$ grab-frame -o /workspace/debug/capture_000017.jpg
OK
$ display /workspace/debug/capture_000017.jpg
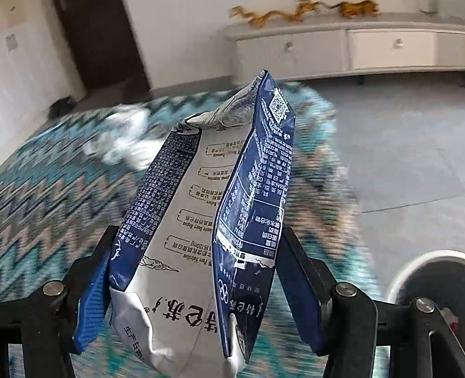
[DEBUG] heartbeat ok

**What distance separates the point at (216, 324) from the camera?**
Looks like 8.2 cm.

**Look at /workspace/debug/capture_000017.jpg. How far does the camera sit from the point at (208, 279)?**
Estimated at 8.9 cm.

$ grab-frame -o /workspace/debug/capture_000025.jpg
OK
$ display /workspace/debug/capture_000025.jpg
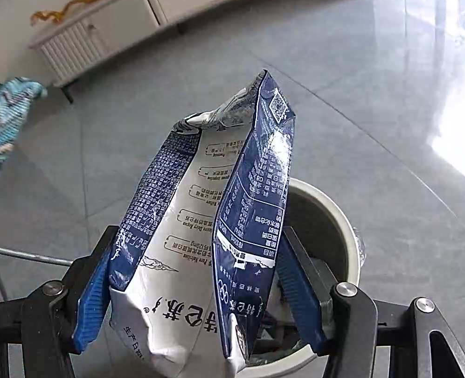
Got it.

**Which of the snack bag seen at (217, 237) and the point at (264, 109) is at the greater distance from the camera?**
The point at (264, 109), I'd say.

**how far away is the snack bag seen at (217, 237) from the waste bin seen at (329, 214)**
They're about 24.7 cm apart.

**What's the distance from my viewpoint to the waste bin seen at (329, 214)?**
Estimated at 31.0 cm.

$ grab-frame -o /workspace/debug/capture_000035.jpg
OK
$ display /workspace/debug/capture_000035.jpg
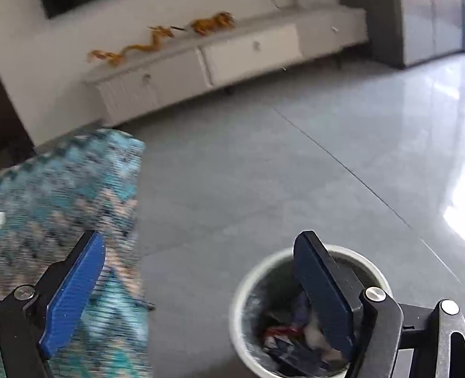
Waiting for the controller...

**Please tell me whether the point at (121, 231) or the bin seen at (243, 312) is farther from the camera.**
The more distant is the bin seen at (243, 312).

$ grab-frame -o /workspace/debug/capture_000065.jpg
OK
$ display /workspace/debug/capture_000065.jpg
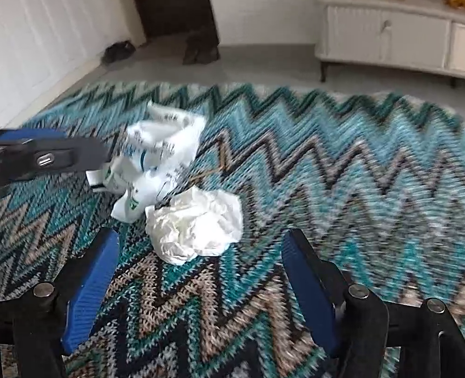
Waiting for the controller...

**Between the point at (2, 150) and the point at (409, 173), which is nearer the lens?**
It's the point at (2, 150).

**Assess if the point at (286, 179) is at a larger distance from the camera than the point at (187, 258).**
Yes

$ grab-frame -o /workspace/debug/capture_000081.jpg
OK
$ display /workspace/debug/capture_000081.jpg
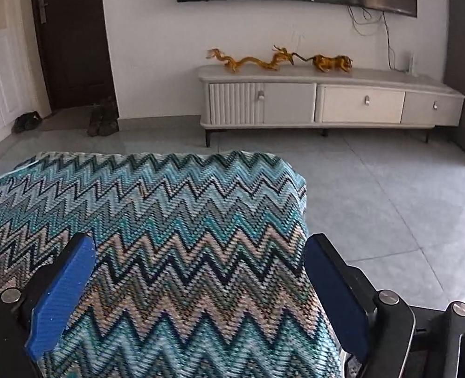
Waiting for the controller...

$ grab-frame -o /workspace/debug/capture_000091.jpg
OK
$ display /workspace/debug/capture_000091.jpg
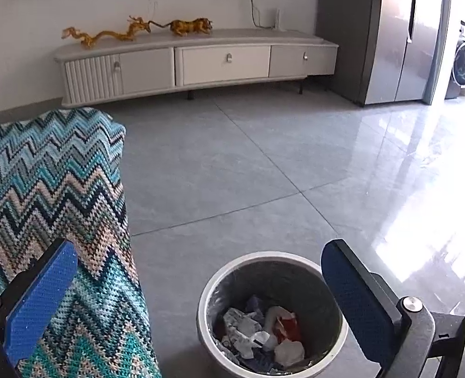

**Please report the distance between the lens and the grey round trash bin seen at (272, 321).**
I'd say 53.9 cm.

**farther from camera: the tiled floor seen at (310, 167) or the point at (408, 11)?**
The point at (408, 11) is the more distant one.

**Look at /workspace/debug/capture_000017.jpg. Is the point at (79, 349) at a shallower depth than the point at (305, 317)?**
Yes

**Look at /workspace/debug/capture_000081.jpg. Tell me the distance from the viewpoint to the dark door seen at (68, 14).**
185.2 cm.

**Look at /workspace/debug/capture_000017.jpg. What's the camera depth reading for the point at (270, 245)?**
It's 10.3 cm away.

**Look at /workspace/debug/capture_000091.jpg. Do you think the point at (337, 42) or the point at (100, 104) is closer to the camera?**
The point at (100, 104), I think.

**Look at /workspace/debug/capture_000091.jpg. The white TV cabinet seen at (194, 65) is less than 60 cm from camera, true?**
No

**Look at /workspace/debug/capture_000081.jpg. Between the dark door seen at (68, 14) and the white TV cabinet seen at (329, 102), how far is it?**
That's roughly 223.6 cm.

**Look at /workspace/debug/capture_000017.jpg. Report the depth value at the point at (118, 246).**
Its depth is about 9.9 cm.

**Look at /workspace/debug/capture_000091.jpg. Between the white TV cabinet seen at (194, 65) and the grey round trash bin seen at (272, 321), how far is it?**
It comes to 135.4 cm.

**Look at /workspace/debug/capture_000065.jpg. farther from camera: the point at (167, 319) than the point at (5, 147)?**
Yes

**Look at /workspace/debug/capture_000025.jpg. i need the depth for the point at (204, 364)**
It's about 7.6 cm away.

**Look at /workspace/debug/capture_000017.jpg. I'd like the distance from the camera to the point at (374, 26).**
Around 119.5 cm.

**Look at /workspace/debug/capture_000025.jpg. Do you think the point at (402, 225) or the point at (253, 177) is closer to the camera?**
The point at (253, 177), by the look of it.

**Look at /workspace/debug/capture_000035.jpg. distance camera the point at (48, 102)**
The camera is 148.7 cm from the point at (48, 102).

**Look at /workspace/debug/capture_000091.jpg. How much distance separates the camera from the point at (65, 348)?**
That's 16.9 cm.

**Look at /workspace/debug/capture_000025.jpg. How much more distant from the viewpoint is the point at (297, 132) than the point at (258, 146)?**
Something like 64.8 cm.

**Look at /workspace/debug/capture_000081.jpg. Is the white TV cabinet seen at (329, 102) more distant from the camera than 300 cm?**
No

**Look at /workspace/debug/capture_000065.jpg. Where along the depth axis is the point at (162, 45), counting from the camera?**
Maybe 207.2 cm.

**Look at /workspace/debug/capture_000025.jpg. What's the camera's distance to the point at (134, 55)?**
It's 140.5 cm away.

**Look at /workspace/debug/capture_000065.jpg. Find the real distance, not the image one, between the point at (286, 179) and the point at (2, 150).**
Best guess: 19.2 cm.

